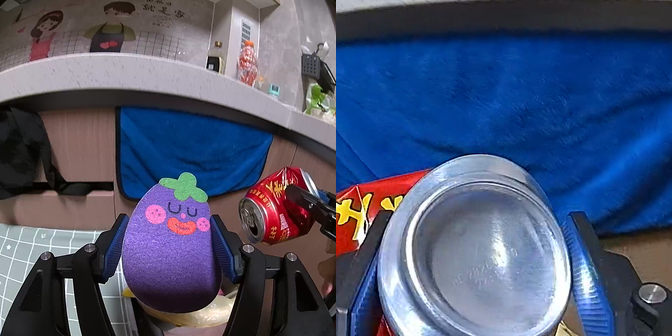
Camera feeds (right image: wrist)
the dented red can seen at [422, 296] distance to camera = 3.4 inches
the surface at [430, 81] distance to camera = 11.0 inches
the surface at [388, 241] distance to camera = 3.7 inches
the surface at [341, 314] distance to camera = 2.9 inches
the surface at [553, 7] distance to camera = 9.8 inches
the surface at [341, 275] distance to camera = 3.4 inches
